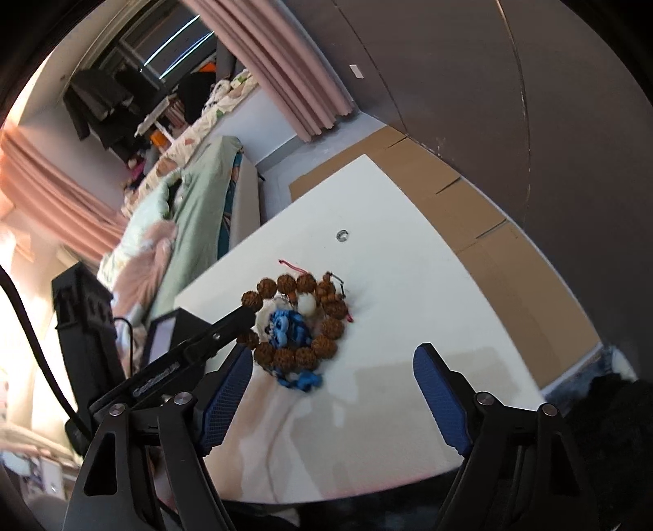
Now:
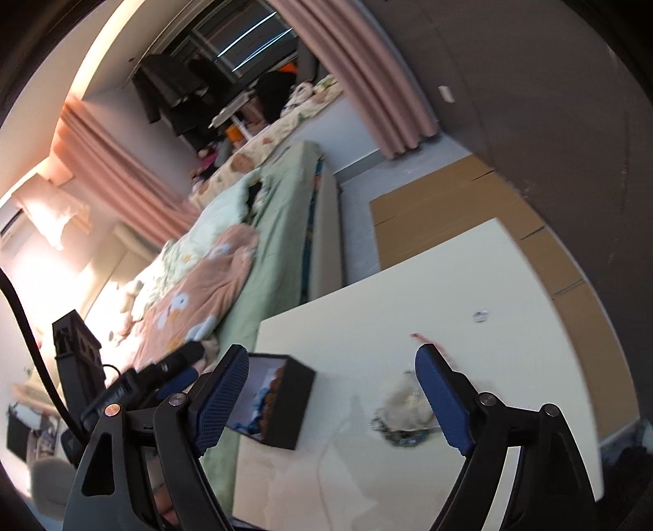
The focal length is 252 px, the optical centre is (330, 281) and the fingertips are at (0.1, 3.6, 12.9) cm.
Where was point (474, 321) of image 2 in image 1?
[339, 240]
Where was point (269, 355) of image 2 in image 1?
[167, 316]
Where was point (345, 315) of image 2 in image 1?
[236, 269]
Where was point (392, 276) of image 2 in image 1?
[276, 223]
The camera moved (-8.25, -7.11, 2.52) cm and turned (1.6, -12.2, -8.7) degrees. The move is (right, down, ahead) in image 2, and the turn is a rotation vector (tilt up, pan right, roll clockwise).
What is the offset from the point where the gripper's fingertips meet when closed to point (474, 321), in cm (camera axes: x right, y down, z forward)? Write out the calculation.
Match in image 1: (339, 240)
Lens distortion: too large to triangulate
Estimated depth ≈ 23.5 cm
Right of the camera ≈ 15.3 cm
Down from the camera ≈ 4.3 cm
Offset = (right, down, depth) − fingertips = (15.3, 4.3, 23.5) − (0.1, 3.6, 12.9) = (15.2, 0.7, 10.6) cm
Between the fingers? no
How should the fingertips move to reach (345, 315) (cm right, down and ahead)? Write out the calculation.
Match in image 1: (236, 269)
Lens distortion: too large to triangulate
Estimated depth ≈ 35.6 cm
Right of the camera = (x − centre x) × depth / focal length = (345 − 330) × 35.6 / 252 = 2.1 cm
Down from the camera = (y − centre y) × depth / focal length = (315 − 281) × 35.6 / 252 = 4.8 cm
Offset = (right, down, depth) − fingertips = (2.1, 4.8, 35.6) − (0.1, 3.6, 12.9) = (2.0, 1.2, 22.7) cm
Between the fingers? no
